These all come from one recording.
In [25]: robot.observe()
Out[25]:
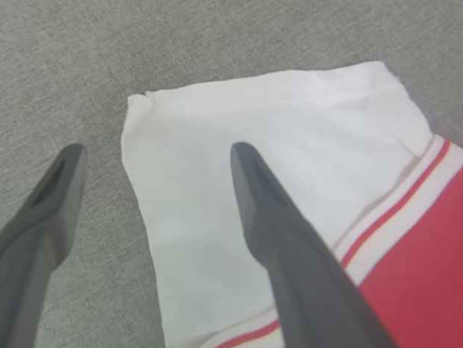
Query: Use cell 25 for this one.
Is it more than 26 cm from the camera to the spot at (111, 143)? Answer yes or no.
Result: no
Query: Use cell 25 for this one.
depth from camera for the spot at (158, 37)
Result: around 18.3 cm
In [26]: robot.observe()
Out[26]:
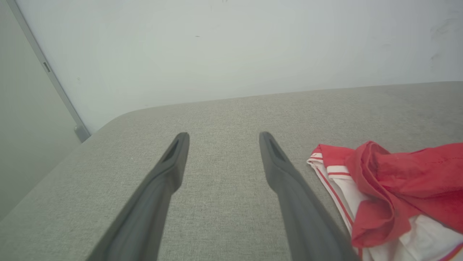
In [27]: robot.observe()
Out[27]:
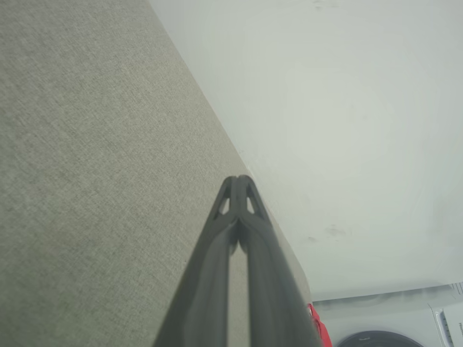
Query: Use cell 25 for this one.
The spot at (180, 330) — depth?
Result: around 17.5 cm
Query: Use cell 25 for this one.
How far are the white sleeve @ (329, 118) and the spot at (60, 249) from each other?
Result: around 14.4 cm
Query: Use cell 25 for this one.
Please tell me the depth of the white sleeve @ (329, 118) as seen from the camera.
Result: around 18.7 cm
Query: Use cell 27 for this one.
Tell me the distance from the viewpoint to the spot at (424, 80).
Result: around 52.8 cm
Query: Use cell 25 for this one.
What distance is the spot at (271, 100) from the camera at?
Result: around 18.5 cm
